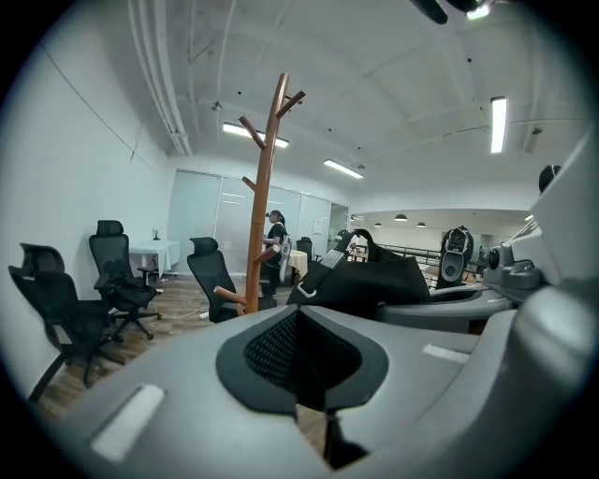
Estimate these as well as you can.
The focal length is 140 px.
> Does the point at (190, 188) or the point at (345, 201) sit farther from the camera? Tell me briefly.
the point at (345, 201)
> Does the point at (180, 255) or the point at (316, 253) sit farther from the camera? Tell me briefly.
the point at (316, 253)
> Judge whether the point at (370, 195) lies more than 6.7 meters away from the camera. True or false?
False.
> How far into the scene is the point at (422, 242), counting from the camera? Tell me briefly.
I'd estimate 3.61 meters.
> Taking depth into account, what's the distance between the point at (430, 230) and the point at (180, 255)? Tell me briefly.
Straight line: 6.75 meters.
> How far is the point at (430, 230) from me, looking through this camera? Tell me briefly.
Roughly 3.45 meters from the viewpoint.
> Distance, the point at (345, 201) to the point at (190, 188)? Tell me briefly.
Roughly 4.67 meters in a straight line.
